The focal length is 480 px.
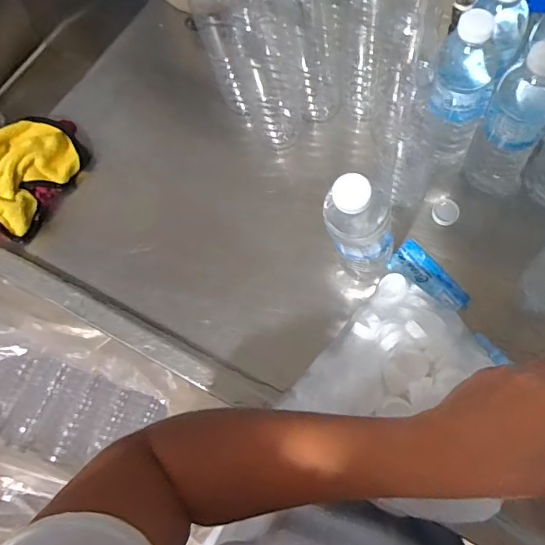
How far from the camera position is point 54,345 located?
765 mm

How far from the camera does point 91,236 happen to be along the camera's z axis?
0.62m

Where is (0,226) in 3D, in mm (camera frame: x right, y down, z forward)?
(-323, -57, 629)

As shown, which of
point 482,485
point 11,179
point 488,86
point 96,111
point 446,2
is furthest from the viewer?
point 96,111

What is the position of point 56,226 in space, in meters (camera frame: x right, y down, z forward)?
(-0.261, -0.059, 0.632)

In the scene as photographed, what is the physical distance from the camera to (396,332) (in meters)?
0.44

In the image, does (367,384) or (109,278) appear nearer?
(367,384)

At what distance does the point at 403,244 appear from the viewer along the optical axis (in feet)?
1.80

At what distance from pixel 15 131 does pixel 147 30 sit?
23.4cm

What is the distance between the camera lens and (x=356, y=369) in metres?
0.45

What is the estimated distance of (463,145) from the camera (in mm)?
546

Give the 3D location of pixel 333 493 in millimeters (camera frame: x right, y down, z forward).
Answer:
(42, 148, 325)

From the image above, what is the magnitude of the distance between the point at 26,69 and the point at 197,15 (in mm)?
832

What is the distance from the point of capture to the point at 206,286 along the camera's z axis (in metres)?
0.60

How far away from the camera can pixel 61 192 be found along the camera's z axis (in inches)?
25.53

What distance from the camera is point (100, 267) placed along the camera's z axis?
0.60 metres

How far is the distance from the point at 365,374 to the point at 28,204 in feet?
1.48

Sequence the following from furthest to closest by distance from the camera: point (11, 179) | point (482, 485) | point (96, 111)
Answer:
point (96, 111), point (11, 179), point (482, 485)

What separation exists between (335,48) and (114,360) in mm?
536

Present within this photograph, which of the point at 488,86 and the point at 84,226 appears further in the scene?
the point at 84,226

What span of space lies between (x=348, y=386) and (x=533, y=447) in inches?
7.14

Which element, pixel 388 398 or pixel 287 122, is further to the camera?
pixel 287 122

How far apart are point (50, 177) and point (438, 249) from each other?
1.630 ft
